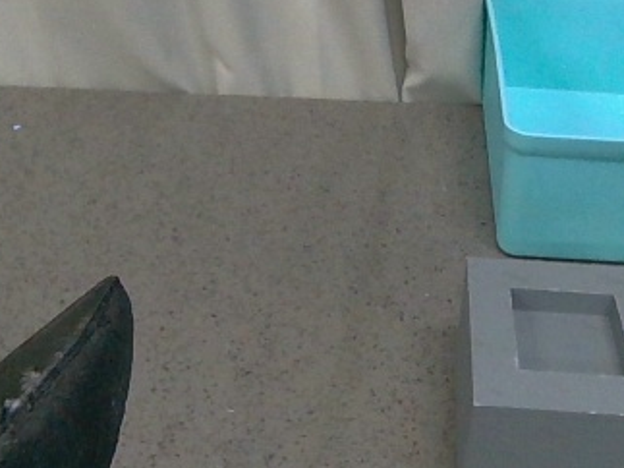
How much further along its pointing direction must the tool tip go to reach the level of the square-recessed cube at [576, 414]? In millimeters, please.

138

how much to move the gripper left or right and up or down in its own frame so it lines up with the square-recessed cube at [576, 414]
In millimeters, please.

right: 73 and down: 180

